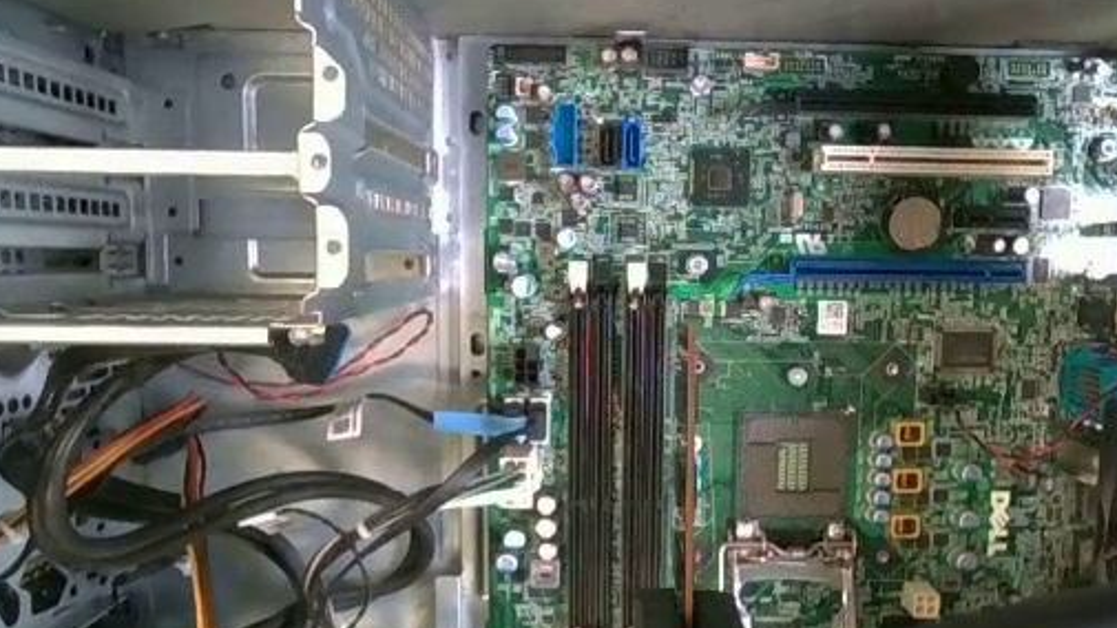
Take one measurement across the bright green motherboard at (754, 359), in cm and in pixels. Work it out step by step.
True size ≈ 22.3 cm
Edge pixels: (492, 359), (1060, 359)
Apparent size = 1060 − 492 = 568 px
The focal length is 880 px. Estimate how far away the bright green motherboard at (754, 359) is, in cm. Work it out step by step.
Distance from the camera = focal length × true size ÷ apparent size = 880 × 22.3 ÷ 568 = 34.5 cm
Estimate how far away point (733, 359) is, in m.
0.34
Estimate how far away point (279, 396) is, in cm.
33.6
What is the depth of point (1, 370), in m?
0.28
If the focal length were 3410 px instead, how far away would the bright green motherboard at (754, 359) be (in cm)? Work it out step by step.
Distance from the camera = focal length × true size ÷ apparent size = 3410 × 22.3 ÷ 568 = 133.9 cm
